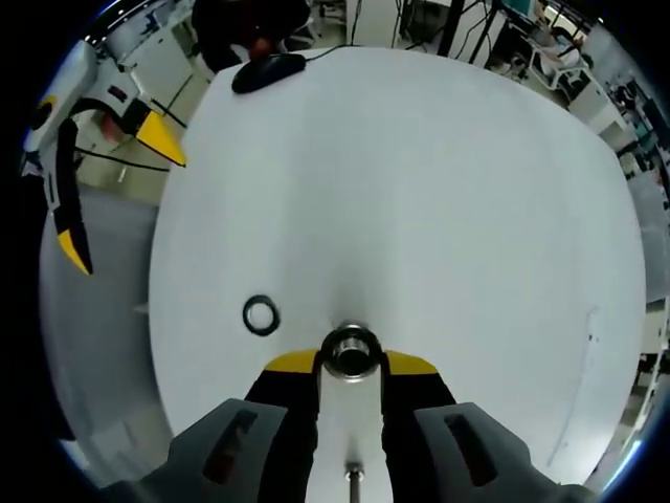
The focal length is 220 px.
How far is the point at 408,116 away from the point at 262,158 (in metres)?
0.165

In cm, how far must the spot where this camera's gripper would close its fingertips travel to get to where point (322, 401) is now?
6.9

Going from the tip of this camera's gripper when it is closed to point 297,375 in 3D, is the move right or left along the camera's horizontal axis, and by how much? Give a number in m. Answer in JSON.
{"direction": "left", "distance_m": 0.022}

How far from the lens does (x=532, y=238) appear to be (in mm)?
175

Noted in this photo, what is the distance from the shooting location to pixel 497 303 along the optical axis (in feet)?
0.542

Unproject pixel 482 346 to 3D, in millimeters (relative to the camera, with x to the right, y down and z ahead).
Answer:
(124, 80, 159)

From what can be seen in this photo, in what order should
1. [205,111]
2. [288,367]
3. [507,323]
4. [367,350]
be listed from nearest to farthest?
1. [288,367]
2. [367,350]
3. [507,323]
4. [205,111]

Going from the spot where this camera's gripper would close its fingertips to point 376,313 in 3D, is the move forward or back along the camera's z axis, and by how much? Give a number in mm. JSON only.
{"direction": "forward", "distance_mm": 43}

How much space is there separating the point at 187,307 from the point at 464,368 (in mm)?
261

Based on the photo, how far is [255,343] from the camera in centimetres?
16.6

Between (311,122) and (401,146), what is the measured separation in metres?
0.099

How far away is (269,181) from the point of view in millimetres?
193

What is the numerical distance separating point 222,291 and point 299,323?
76mm

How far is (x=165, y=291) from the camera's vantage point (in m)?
0.177

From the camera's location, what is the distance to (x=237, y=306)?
0.567 ft

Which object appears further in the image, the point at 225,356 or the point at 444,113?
the point at 444,113

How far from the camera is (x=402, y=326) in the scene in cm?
16.6

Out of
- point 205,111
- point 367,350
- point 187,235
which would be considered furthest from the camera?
point 205,111

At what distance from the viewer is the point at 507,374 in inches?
5.92

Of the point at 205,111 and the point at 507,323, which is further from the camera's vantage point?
the point at 205,111

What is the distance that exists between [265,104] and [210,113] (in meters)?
0.088

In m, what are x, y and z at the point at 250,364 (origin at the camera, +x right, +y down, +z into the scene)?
(-0.079, 0.092, 0.163)

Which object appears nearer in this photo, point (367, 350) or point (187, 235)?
point (367, 350)

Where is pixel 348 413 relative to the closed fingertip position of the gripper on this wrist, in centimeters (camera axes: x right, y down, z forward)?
(0.0, 6.9, 2.7)

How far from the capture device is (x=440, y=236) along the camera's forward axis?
17.9 centimetres

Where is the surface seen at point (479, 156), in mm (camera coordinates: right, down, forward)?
(152, -110, 194)

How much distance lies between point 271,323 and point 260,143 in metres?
0.181
